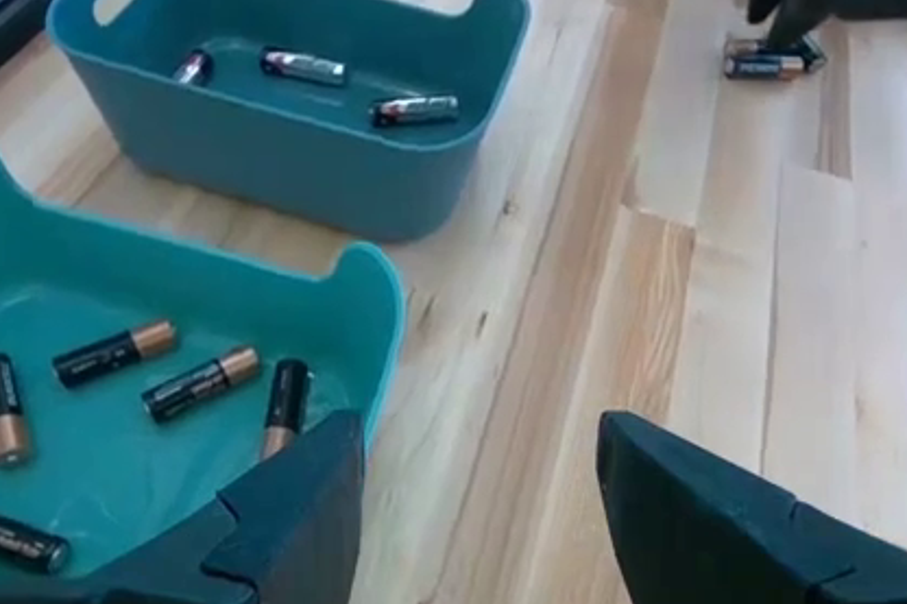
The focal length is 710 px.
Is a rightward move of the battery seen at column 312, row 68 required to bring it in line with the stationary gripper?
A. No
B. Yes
B
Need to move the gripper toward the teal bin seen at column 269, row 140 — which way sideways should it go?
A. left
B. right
A
